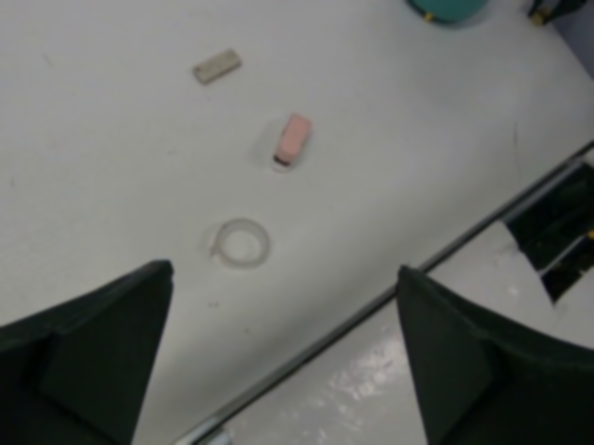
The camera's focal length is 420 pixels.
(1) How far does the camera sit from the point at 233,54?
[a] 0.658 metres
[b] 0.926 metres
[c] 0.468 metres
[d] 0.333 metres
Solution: c
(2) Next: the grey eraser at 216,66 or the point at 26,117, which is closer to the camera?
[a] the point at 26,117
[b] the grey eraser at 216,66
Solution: a
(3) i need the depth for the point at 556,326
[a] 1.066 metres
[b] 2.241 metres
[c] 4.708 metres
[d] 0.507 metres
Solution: d
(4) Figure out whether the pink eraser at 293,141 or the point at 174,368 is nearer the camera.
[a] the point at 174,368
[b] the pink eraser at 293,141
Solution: a
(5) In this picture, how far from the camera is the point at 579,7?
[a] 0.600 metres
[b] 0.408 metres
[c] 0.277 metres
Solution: a
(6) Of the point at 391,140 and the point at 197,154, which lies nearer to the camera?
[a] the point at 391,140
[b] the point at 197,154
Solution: b
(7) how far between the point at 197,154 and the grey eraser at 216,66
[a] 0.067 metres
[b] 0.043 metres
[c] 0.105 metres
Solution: c
